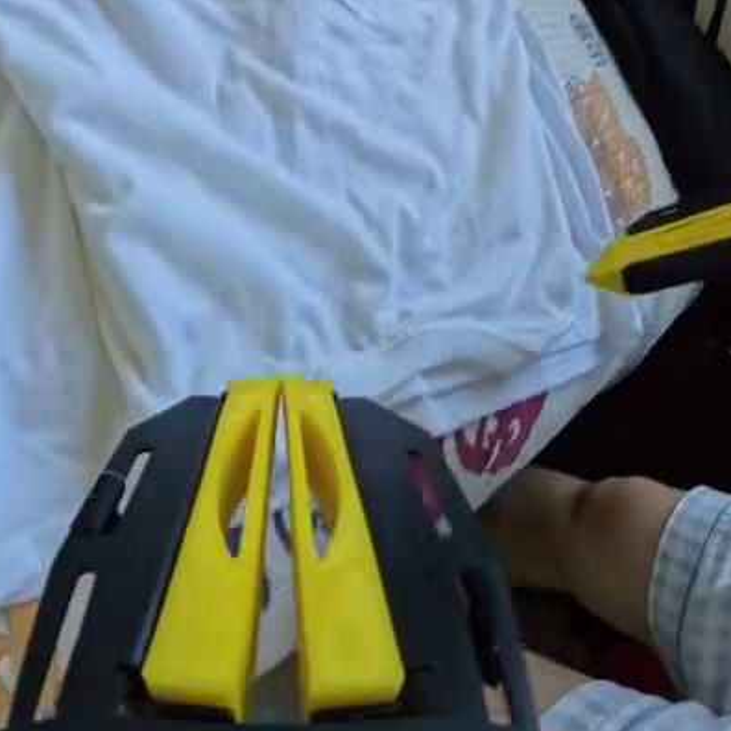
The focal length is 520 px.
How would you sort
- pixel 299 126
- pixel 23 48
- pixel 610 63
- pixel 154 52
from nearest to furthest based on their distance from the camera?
pixel 23 48 → pixel 154 52 → pixel 299 126 → pixel 610 63

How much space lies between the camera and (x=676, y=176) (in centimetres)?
61.6

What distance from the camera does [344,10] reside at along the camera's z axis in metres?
0.32

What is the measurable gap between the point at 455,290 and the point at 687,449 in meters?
0.61

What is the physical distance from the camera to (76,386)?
0.691 ft

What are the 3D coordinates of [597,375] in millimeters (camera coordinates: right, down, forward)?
(212, 9, 454)

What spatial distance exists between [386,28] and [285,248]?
0.20 metres

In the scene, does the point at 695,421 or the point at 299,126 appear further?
the point at 695,421

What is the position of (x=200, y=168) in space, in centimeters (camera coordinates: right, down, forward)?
(-8.2, -10.2, 24.6)

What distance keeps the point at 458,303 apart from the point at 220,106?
196 millimetres

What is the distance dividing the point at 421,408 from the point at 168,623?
275 millimetres

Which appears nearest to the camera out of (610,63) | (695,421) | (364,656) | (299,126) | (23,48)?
(364,656)

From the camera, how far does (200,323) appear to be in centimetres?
24.1

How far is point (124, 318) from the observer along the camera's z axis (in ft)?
0.71

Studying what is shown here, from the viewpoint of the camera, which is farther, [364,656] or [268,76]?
[268,76]

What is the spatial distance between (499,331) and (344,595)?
31.4 centimetres

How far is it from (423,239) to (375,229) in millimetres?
40

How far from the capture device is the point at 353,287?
300 millimetres

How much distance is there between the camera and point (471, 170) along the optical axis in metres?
0.37

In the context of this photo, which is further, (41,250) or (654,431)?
(654,431)

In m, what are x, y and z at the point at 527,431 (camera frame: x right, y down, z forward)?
(0.129, 0.051, 0.404)

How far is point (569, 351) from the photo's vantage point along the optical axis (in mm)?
425

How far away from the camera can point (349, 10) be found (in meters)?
0.32
